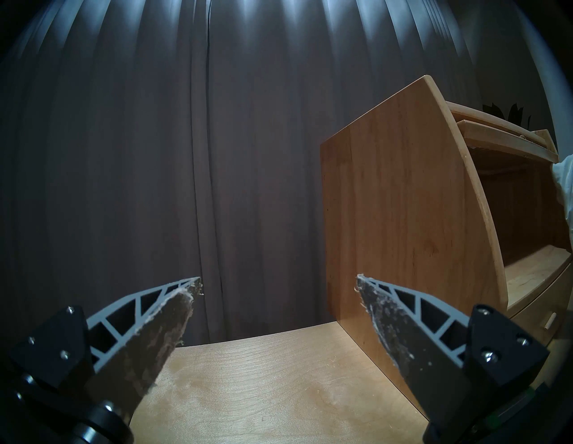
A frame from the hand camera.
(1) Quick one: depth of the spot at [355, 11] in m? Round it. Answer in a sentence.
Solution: The spot at [355, 11] lies at roughly 1.04m from the camera.
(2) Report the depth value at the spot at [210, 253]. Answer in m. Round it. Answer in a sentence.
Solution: From the lens, the spot at [210, 253] is about 0.93m away.
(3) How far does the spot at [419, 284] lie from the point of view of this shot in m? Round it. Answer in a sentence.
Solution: The depth of the spot at [419, 284] is 0.23m.
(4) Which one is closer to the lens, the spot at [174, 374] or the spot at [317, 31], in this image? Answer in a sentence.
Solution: Of the spot at [174, 374] and the spot at [317, 31], the camera is closer to the spot at [174, 374].
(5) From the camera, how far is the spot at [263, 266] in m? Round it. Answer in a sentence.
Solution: Along the camera's viewing axis, the spot at [263, 266] is 0.99m out.
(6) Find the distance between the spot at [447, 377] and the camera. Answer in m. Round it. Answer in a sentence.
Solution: The distance from the camera to the spot at [447, 377] is 0.05m.
